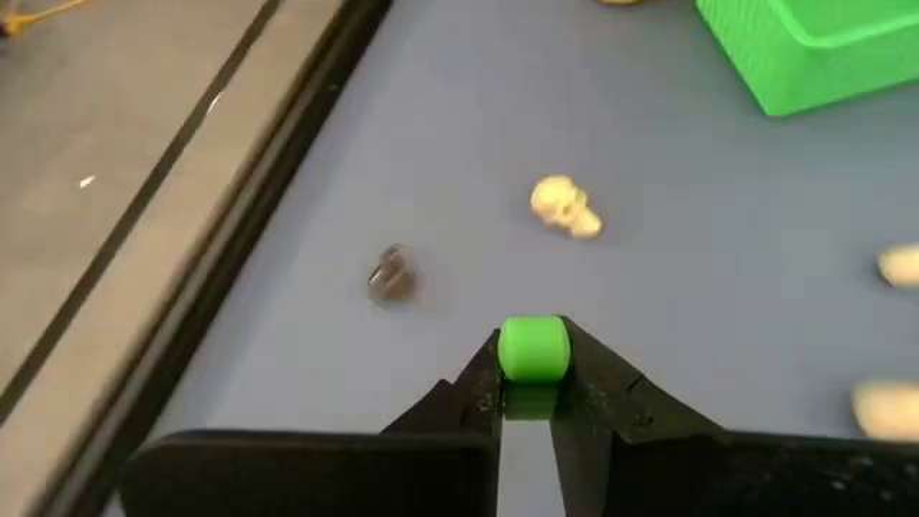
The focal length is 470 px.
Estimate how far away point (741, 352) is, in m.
0.183
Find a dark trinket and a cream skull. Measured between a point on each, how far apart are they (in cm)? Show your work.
Dark trinket: pixel (389, 273), depth ≈ 21.5 cm
Cream skull: pixel (563, 204), depth ≈ 21.1 cm
Difference in the image plane ≈ 8.5 cm
Depth difference = 21.5 - 21.1 = 0.4 cm
Distance = √(difference in the image plane² + depth difference²) = √(8.5² + 0.4²) = 8.5 cm
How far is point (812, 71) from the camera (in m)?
0.190
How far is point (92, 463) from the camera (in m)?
0.202
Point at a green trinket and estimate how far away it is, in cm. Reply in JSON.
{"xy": [534, 345], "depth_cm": 8.5}
